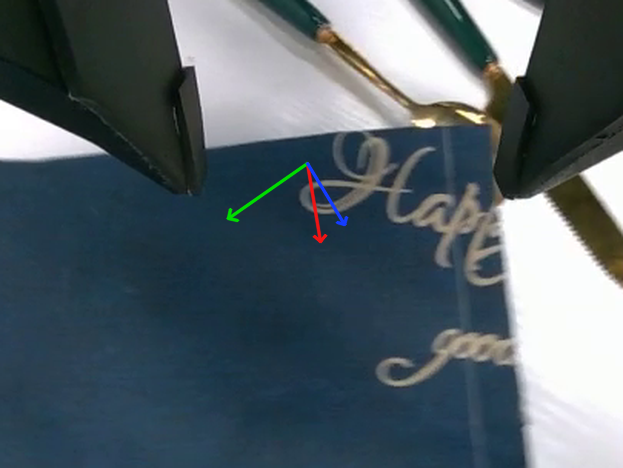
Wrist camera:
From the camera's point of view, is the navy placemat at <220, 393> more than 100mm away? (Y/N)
Y
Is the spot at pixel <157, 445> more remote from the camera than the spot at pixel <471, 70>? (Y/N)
N
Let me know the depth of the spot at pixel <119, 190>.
250mm or so.
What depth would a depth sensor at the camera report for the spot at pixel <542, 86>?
Looks like 127mm.
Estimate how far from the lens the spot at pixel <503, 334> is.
It's about 217mm away.
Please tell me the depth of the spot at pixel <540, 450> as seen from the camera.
About 205mm from the camera.
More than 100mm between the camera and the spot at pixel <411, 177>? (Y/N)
Y
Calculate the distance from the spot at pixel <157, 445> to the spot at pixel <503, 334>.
It comes to 132mm.
